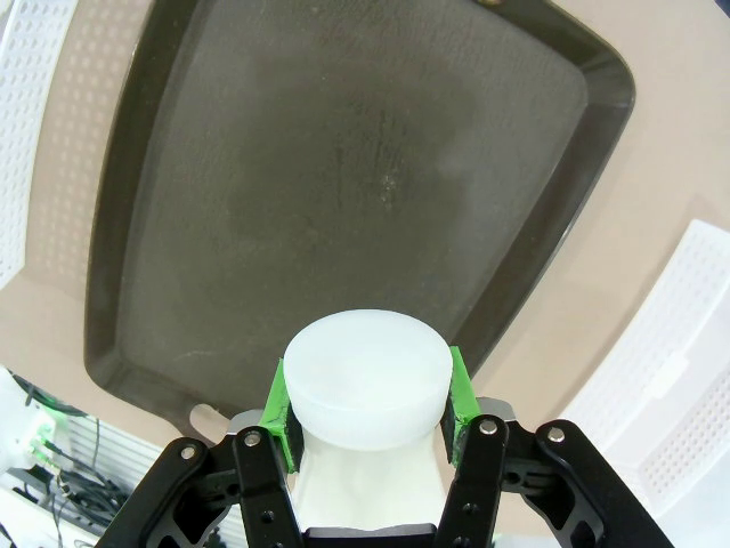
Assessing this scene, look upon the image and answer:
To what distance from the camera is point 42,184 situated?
0.798 ft

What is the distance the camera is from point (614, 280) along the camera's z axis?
0.289 meters

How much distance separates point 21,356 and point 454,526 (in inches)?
17.89

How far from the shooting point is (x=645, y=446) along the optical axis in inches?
15.36

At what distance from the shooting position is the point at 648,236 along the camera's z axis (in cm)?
27.2

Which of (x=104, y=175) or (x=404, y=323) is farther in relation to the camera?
(x=104, y=175)

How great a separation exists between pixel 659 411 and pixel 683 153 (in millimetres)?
283

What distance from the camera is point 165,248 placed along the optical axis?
269mm

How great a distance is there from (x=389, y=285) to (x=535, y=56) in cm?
18.2

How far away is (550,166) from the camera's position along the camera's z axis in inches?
9.67

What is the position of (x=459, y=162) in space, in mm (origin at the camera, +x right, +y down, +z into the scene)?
(58, -76, 246)

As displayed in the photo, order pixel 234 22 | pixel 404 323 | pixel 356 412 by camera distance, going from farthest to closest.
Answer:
pixel 234 22, pixel 404 323, pixel 356 412

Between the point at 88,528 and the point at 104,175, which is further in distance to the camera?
the point at 88,528

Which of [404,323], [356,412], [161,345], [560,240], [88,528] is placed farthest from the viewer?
[88,528]

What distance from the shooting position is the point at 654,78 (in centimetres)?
21.6

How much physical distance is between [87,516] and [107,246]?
0.828 m

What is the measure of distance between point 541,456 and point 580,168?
0.204m

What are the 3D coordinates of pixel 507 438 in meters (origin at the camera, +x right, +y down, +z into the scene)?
(0.036, 0.040, 0.097)

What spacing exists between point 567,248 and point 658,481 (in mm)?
342

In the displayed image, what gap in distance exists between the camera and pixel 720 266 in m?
0.281

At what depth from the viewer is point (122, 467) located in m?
0.605

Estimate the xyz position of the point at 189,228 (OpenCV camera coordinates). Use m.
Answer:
(-0.120, -0.038, 0.263)

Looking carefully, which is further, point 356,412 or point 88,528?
point 88,528
